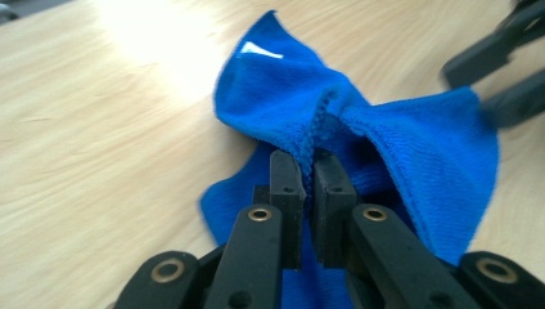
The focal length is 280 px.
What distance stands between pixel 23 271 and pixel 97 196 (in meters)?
0.050

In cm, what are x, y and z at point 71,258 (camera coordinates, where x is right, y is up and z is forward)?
(-11.0, -5.7, 15.2)

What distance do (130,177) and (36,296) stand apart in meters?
0.076

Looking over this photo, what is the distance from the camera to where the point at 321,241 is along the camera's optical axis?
8.3 centimetres

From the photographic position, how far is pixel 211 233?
160 mm

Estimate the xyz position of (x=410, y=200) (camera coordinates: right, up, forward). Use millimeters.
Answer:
(46, -15, 91)

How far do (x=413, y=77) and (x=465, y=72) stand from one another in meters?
0.068

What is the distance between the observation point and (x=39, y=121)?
215mm

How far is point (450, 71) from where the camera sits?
0.186 m

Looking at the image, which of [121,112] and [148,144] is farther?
[121,112]

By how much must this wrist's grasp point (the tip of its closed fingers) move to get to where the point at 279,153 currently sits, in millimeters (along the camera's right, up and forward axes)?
(-7, 7, 6)

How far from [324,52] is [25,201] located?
263mm

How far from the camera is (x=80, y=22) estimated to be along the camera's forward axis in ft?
1.011

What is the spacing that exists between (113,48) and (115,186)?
0.557 ft

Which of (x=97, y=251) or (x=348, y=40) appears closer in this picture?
(x=97, y=251)

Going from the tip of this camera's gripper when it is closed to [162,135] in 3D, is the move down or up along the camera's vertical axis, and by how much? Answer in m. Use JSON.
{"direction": "up", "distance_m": 0.020}

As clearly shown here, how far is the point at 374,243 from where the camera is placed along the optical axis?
0.062m

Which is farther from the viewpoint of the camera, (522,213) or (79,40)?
(79,40)

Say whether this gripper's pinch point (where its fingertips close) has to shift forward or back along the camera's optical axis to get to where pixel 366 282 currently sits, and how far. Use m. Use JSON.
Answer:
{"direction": "back", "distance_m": 0.043}

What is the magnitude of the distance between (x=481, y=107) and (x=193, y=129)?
0.184m

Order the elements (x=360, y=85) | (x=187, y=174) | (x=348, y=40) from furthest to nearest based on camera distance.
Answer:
(x=348, y=40) → (x=360, y=85) → (x=187, y=174)

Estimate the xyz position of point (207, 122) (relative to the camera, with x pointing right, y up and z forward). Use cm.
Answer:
(-4.9, 2.4, 21.4)

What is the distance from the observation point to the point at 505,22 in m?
0.181

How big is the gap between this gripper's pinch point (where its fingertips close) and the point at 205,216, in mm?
78

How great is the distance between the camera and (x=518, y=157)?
0.641 ft

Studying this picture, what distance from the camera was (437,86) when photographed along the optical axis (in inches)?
9.53

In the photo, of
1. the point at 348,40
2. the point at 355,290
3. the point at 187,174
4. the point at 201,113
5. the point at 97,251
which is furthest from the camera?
the point at 348,40
